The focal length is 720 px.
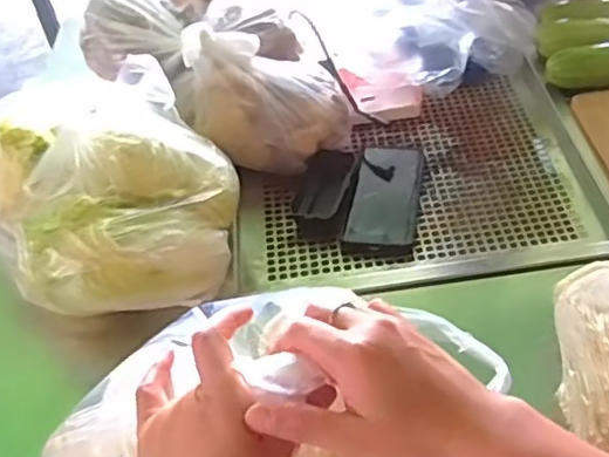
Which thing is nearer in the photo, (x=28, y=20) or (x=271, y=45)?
(x=271, y=45)

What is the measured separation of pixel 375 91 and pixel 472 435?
0.584m

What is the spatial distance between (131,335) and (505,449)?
1.474 feet

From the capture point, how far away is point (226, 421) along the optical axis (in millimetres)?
369

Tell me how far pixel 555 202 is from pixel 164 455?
0.554 meters

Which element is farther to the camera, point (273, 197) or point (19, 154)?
point (273, 197)

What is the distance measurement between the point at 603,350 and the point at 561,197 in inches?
11.40

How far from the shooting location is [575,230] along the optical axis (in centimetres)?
74.2

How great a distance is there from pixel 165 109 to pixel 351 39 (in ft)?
1.124

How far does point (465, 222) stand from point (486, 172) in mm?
87

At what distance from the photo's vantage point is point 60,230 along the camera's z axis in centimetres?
61.3

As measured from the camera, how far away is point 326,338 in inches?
14.98

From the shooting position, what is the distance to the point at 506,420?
362 mm

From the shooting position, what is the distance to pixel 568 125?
0.837 m

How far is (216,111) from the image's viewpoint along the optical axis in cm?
78.6

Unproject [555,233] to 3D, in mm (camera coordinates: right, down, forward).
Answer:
(268, 6, 743)

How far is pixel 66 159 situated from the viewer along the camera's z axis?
0.651m

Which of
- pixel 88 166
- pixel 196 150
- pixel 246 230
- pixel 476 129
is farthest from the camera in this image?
pixel 476 129

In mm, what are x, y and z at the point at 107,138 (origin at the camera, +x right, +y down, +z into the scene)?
(-170, -79, 656)

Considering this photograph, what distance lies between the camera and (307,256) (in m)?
0.757

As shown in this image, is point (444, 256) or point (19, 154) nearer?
point (19, 154)

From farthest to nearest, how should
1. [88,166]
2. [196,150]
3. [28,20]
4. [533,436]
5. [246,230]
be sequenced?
[28,20], [246,230], [196,150], [88,166], [533,436]

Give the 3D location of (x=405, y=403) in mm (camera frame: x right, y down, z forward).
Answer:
(51, 89, 361)
